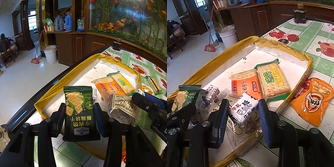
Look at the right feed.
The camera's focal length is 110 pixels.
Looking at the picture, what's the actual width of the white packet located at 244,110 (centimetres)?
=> 2.1 centimetres
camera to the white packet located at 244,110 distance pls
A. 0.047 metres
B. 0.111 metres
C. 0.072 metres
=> B.
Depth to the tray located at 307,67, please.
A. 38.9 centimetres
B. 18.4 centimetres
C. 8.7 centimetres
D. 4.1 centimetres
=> B.
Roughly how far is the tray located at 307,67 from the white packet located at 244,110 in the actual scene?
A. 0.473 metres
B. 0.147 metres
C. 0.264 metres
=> B.
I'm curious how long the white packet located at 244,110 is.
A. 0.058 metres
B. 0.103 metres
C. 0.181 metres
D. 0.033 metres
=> D.
